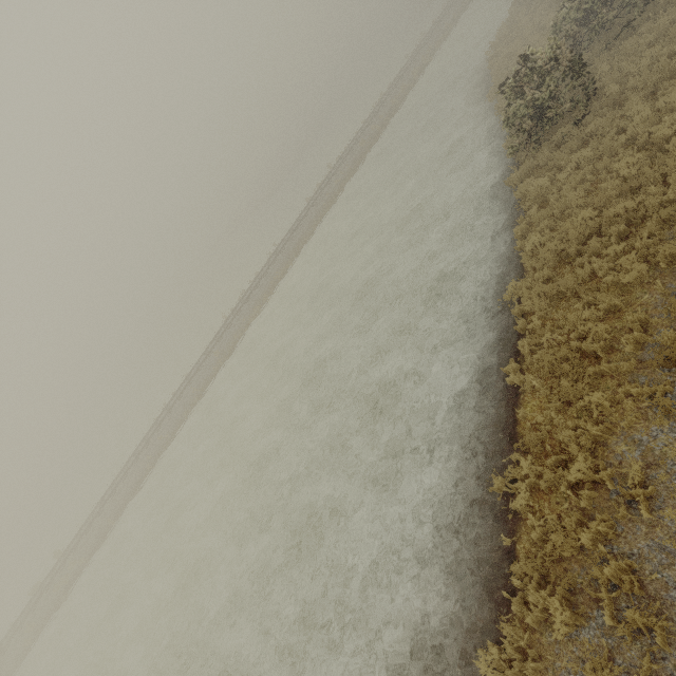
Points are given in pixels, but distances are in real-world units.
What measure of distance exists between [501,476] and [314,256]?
73.9ft

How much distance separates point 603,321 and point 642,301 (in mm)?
819

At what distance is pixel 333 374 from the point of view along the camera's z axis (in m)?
15.6

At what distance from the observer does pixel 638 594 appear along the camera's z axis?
5035 mm

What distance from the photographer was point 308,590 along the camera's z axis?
10.1 m

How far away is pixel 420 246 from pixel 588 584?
44.8 ft

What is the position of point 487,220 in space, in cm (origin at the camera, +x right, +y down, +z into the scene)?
(601, -474, 1359)

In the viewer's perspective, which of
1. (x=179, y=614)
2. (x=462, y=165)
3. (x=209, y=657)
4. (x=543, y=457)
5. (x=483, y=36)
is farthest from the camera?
(x=483, y=36)

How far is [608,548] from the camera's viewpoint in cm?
573

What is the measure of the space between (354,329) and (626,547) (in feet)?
40.2

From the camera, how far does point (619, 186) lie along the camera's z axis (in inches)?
363

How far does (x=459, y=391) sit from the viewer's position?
999cm

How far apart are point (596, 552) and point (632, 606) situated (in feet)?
2.52

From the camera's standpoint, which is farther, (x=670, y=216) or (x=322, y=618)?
(x=322, y=618)

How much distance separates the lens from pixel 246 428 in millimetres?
19031

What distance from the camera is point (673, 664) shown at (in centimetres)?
464

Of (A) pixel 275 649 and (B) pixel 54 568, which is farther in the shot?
(B) pixel 54 568

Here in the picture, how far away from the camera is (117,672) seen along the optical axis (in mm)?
14906

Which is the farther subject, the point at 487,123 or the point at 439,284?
the point at 487,123

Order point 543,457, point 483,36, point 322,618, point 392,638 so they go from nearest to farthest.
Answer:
point 543,457, point 392,638, point 322,618, point 483,36
